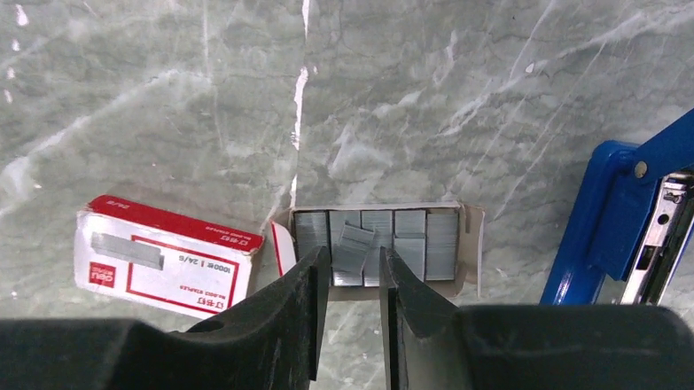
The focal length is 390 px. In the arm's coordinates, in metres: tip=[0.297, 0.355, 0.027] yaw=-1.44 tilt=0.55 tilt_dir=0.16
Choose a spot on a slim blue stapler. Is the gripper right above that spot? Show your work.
Slim blue stapler: at (647, 185)
Going straight down, the gripper lands at: (355, 247)
Offset right in the image ~ 0.103 m
Offset up in the image ~ 0.032 m
Image right, in the arm's axes = (cos(yaw), sin(yaw)) = (cos(-1.44), sin(-1.44)) = (0.130, -0.991)
Image up, in the arm's axes = (-sin(yaw), cos(yaw)) = (0.991, 0.130)
Move = offset right * image right + offset up * image up = 0.103 * (0.130, -0.991) + 0.032 * (0.991, 0.130) = (0.045, -0.098) m
Goal = tip + move = (0.297, 0.355) + (0.045, -0.098) = (0.342, 0.257) m
Distance to move = sqrt(0.045**2 + (-0.098)**2) = 0.108 m
Lined up (within 0.02 m)? 0.108 >= 0.02, so no
